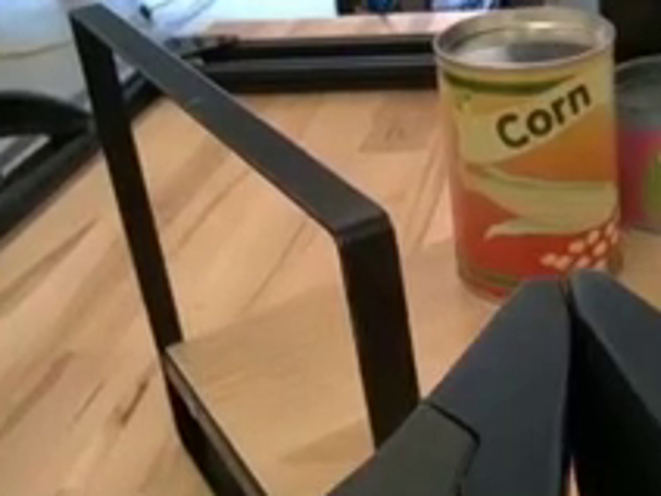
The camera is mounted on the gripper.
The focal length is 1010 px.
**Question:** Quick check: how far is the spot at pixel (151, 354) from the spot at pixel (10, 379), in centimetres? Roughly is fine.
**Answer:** 6 centimetres

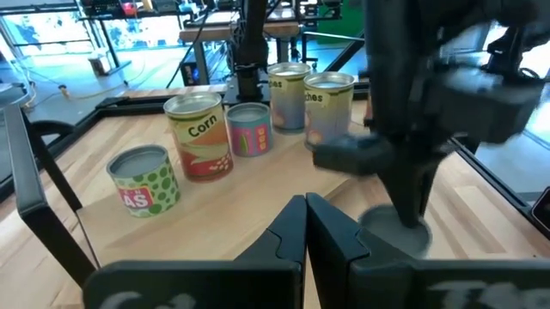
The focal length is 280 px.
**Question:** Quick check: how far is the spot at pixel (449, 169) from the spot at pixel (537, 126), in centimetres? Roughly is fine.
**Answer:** 227 centimetres

